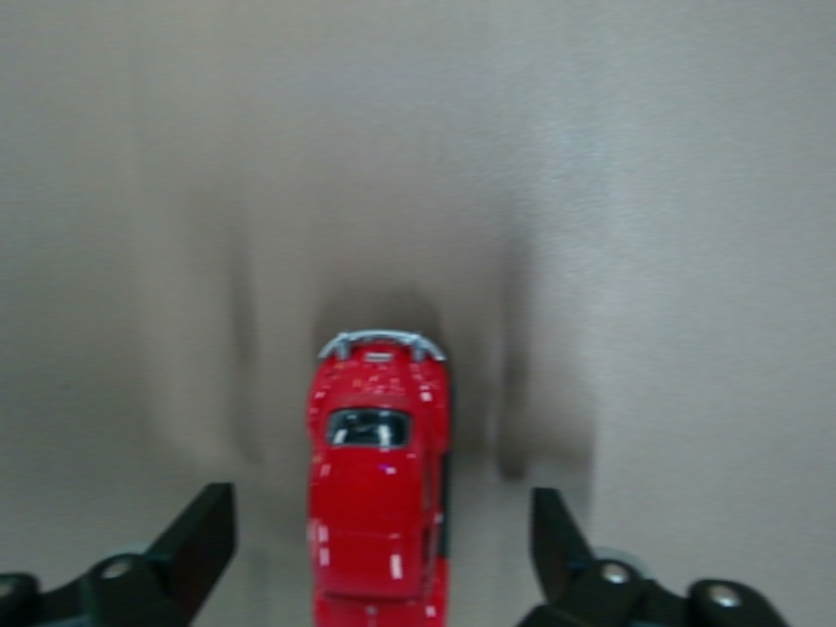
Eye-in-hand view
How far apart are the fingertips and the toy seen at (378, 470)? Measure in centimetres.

3.3 cm.

